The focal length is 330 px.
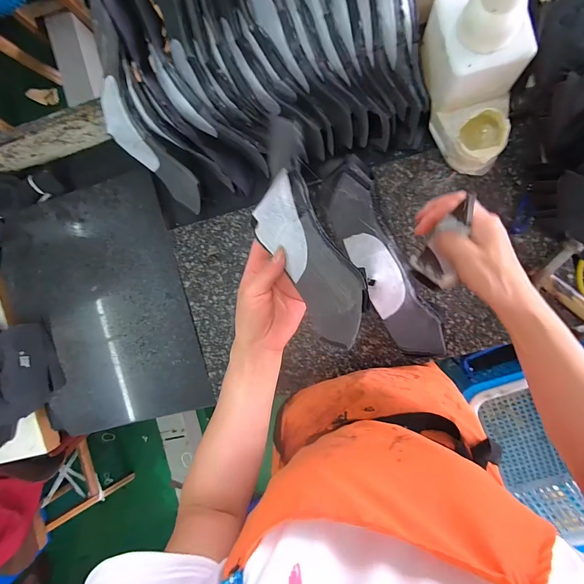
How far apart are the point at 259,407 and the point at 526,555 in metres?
0.25

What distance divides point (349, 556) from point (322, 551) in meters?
0.02

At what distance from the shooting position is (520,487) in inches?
31.15

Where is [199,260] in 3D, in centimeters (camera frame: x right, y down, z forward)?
(-17.1, -5.8, 60.4)

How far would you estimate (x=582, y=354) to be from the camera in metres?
0.30

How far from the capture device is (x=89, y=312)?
639 millimetres

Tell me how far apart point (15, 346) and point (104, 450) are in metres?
1.12

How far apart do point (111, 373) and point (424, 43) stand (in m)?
0.79

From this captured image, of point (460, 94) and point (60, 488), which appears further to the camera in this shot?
point (60, 488)

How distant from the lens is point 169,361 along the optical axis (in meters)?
0.63

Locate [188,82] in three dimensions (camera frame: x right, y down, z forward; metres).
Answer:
(-0.147, -0.298, 0.466)

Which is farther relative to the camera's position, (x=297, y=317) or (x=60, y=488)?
(x=60, y=488)

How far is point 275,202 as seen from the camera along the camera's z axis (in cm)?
33.7

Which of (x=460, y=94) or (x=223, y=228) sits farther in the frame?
(x=223, y=228)

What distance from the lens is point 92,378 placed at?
67.4 cm

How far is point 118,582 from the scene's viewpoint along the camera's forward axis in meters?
0.24

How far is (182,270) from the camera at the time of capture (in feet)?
2.00

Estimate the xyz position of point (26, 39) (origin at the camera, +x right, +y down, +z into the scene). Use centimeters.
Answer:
(-94.5, -90.1, 116.8)

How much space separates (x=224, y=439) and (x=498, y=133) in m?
0.56

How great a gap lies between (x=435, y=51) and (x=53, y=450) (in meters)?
1.04

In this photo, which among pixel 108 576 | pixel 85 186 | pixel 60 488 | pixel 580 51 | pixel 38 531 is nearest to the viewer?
pixel 108 576

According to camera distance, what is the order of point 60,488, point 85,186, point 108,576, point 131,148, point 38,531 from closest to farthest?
point 108,576 → point 131,148 → point 85,186 → point 38,531 → point 60,488

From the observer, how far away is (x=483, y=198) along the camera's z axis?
0.53 metres
